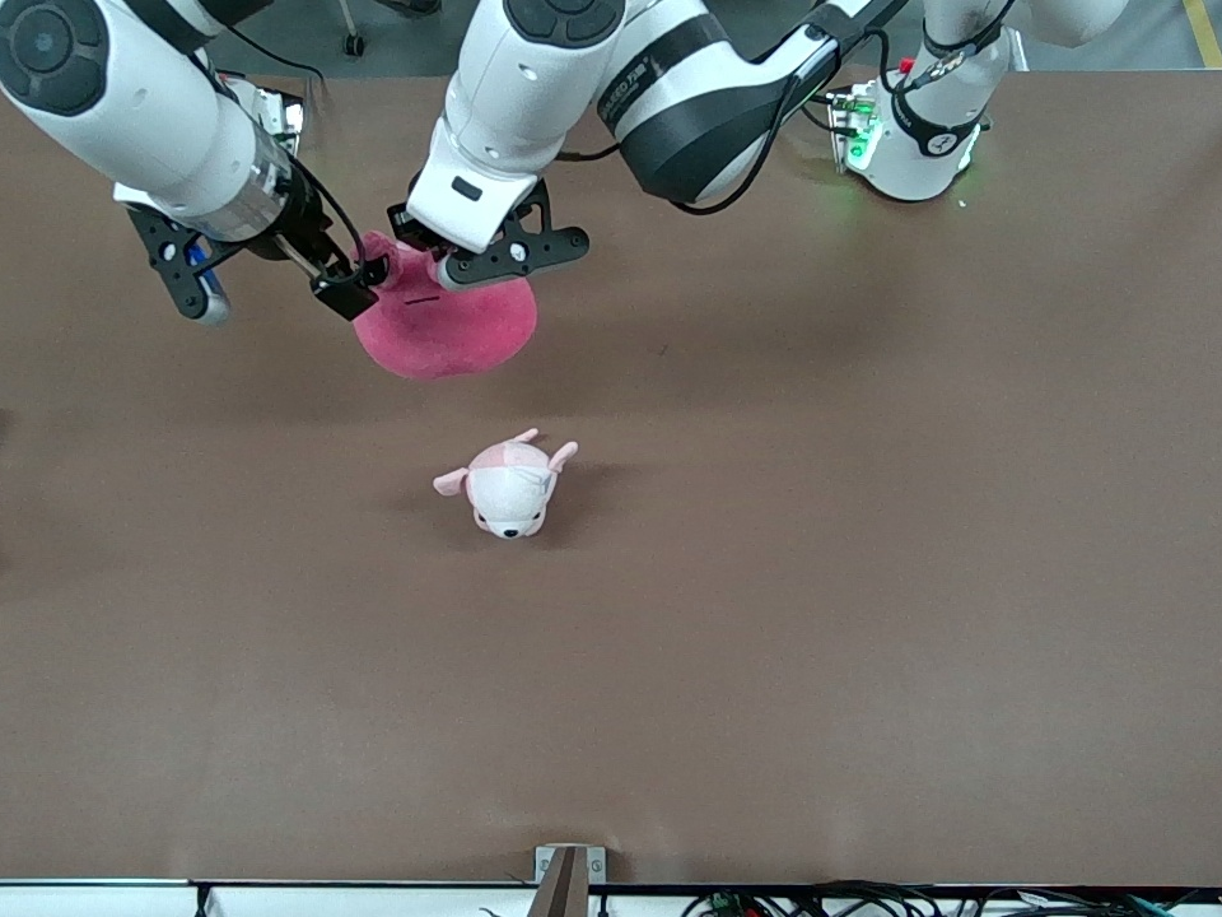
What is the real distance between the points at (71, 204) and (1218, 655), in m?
1.710
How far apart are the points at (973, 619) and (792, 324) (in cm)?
46.4
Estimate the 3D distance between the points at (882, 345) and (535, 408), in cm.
50.2
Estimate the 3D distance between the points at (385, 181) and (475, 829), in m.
0.940
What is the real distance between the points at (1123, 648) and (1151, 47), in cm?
227.5
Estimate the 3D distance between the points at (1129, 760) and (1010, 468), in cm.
37.7
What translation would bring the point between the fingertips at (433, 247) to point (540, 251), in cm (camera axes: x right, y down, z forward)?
10.6, 4.3, -16.0
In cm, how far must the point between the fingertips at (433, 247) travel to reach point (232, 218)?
25.3
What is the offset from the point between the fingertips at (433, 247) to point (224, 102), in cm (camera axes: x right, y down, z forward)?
-9.5, -2.8, -26.0
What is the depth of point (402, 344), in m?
0.873
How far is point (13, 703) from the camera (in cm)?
104.1
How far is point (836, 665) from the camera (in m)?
1.038
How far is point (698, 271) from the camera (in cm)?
124.2
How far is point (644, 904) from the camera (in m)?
0.953
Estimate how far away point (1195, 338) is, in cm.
119.3
